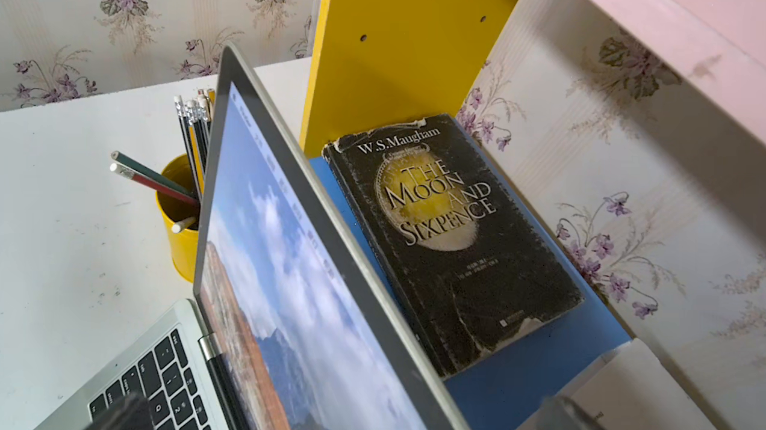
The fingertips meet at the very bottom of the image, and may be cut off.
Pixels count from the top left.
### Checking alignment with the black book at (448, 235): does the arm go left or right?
Going by the photo, right.

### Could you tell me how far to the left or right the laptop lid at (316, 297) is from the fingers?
Should be 0.7 cm left.

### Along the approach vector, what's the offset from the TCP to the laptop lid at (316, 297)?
4.8 cm forward.

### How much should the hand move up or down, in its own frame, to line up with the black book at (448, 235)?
You'd move 10.8 cm down.

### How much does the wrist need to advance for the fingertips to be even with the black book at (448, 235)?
I'd say 24.2 cm.

